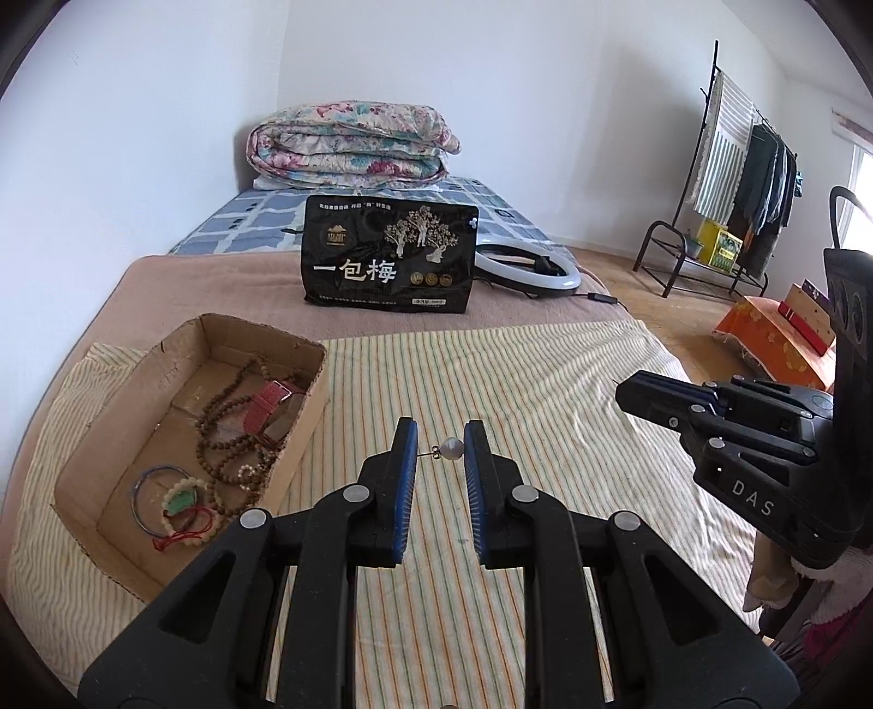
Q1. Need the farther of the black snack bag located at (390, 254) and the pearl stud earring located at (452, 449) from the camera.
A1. The black snack bag

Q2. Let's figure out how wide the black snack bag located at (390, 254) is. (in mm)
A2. Roughly 151 mm

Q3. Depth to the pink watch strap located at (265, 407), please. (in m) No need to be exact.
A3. Roughly 0.23 m

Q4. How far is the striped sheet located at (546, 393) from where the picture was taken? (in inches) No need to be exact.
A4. Roughly 15 in

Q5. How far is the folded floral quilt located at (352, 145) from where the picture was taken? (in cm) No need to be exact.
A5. Roughly 97 cm

